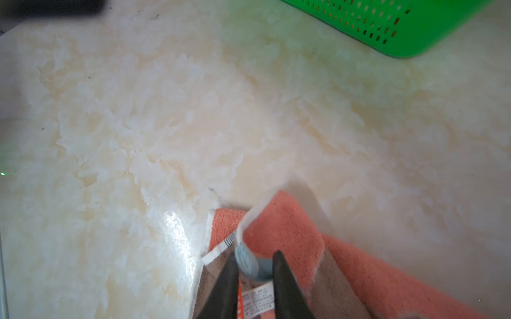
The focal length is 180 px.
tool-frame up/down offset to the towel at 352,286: down: 4.5cm
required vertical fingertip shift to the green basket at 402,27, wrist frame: up: 11.5cm
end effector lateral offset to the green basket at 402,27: right: 13.7cm
